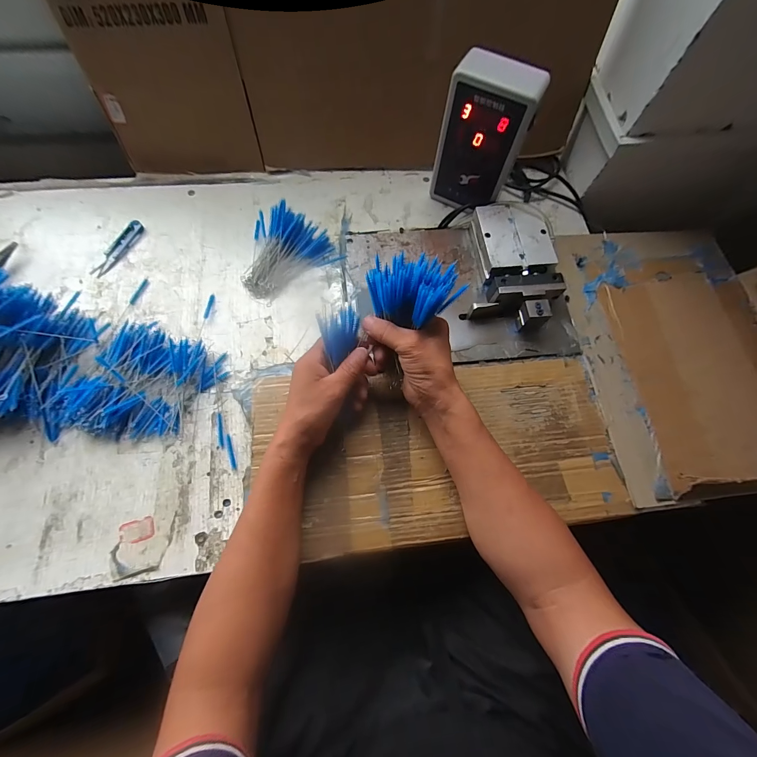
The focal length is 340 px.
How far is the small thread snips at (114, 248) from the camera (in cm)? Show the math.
Endpoints: (141, 222), (95, 276)
True size: about 10.5 cm
Size in pixels = sqrt((141 - 95)^2 + (276 - 222)^2) = 71 px
Distance from the camera = focal length * true size / size in pixels = 340 * 10.5 / 71 = 50.3 cm
